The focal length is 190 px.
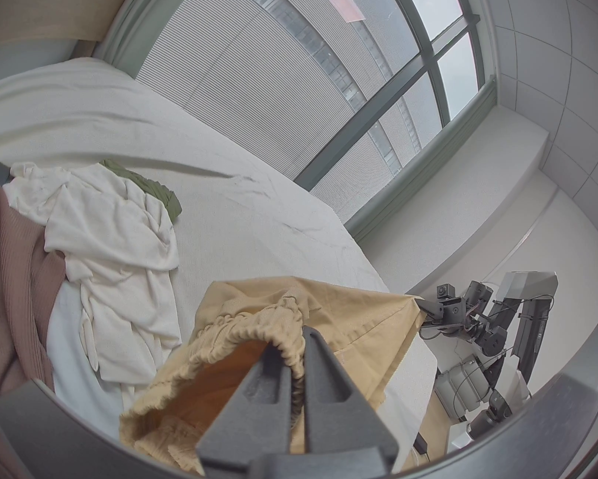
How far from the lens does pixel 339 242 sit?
3.439 ft

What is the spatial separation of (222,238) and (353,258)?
0.793m

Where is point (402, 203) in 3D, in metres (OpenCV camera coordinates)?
(1.146, -0.385, 1.952)

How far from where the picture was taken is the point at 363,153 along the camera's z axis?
1.509 m

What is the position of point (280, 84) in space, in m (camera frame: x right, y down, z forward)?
(-0.112, -0.965, 0.976)

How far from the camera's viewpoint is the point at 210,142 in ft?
2.256

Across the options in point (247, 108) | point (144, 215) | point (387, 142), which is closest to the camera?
point (144, 215)

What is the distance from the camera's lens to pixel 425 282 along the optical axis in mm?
1807

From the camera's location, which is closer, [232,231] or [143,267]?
[143,267]

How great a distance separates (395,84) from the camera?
3.699ft

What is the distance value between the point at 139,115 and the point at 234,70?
2.380ft

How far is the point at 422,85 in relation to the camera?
121.0 cm

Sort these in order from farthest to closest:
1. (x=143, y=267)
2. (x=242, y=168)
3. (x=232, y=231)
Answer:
(x=242, y=168), (x=232, y=231), (x=143, y=267)

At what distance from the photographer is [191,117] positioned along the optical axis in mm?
716

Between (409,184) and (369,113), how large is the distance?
0.906 metres

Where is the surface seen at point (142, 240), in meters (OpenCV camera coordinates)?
(-0.189, 0.003, 0.190)

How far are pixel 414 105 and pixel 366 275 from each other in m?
1.594

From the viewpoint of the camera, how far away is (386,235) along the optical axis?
2.035m

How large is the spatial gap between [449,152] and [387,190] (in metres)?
0.900

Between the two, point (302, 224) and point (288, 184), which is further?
point (288, 184)

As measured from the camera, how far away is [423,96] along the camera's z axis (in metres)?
1.295

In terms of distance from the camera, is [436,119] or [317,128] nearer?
[317,128]

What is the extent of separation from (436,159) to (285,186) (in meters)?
1.721
